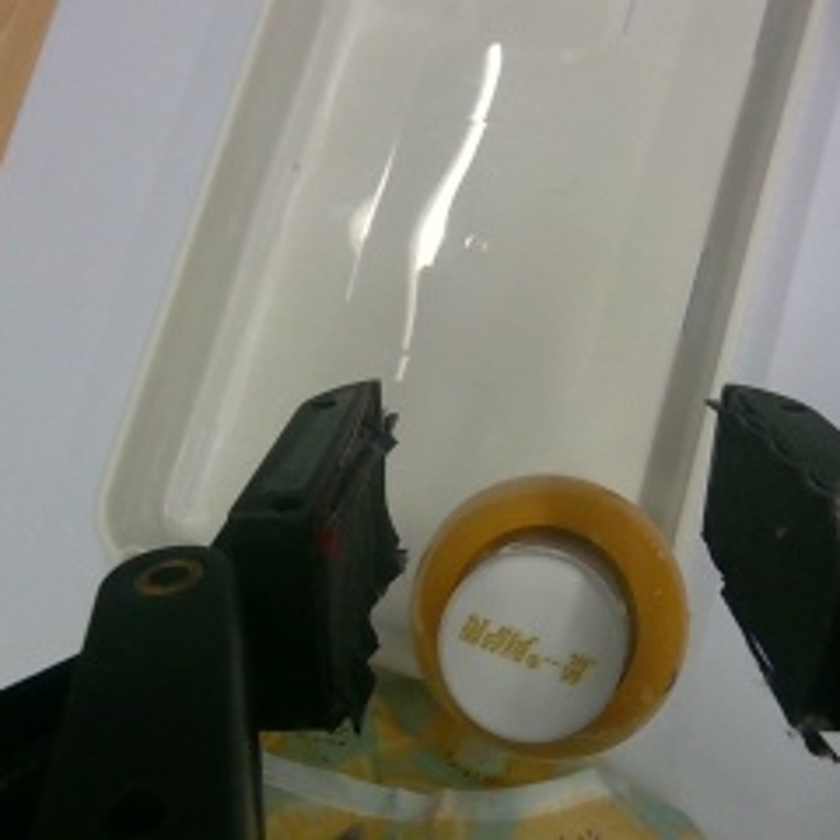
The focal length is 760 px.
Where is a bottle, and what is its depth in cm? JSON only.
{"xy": [551, 617], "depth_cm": 12.7}
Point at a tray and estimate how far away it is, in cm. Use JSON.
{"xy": [260, 299], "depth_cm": 31.4}
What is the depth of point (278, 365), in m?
0.309
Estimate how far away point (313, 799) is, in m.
0.178
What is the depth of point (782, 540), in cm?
8.4
